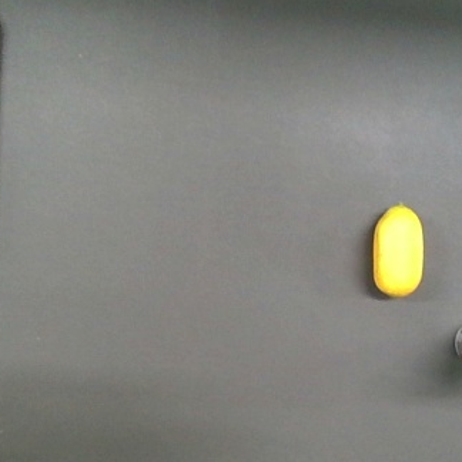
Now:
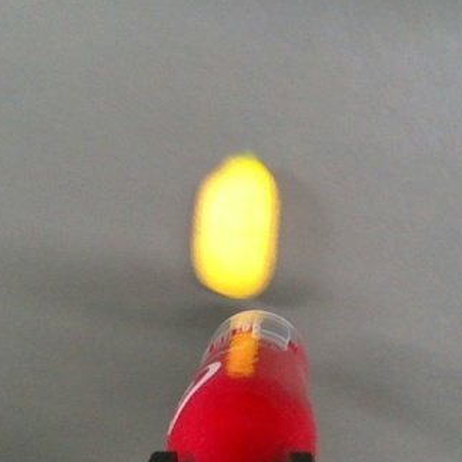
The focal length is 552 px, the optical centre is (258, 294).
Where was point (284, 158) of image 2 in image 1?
[411, 206]
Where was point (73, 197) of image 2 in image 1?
[267, 248]
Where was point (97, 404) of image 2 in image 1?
[291, 395]
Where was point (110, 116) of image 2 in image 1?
[291, 191]
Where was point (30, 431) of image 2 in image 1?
[240, 425]
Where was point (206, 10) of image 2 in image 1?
[350, 119]
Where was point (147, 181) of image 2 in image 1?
[320, 231]
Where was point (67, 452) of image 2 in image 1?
[270, 437]
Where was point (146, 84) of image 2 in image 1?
[314, 168]
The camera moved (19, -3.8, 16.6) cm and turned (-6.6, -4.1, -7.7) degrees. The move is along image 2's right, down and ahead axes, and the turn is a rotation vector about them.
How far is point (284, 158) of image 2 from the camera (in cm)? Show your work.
Same point in image 1: (411, 206)
Lens distortion: small
With the camera's turn undone = (411, 206) rotated by (6.6, 4.1, 7.7) degrees = (474, 162)
Disparity in x = 474 − 284 = 190 px
Pixels from centre = 474 − 258 = 216 px
Depth = (focal length × move right − pixels from centre × move ahead) ÷ disparity = (552 × 19 − 216 × 16.6) ÷ 190 = (10488 − 3585.6) ÷ 190 = 6902.4 ÷ 190 = 36.3 cm
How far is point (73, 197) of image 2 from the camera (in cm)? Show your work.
Same point in image 1: (267, 248)
Lens distortion: small
With the camera's turn undone = (267, 248) rotated by (6.6, 4.1, 7.7) degrees = (318, 187)
Disparity in x = 318 − 73 = 245 px
Pixels from centre = 318 − 258 = 60 px
Depth = (focal length × move right − pixels from centre × move ahead) ÷ disparity = (552 × 19 − 60 × 16.6) ÷ 245 = (10488 − 996) ÷ 245 = 9492 ÷ 245 = 38.7 cm
